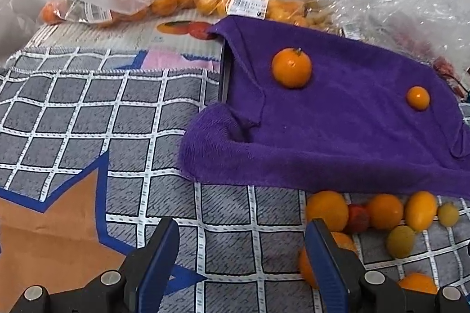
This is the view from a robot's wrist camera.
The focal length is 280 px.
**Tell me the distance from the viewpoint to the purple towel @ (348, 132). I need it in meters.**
0.27 meters from the camera.

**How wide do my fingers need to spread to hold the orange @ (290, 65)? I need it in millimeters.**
Close to 42 millimeters.

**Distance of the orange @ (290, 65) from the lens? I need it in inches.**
11 inches or so.

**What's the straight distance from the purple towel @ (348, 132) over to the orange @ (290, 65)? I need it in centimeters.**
9 centimeters or so.

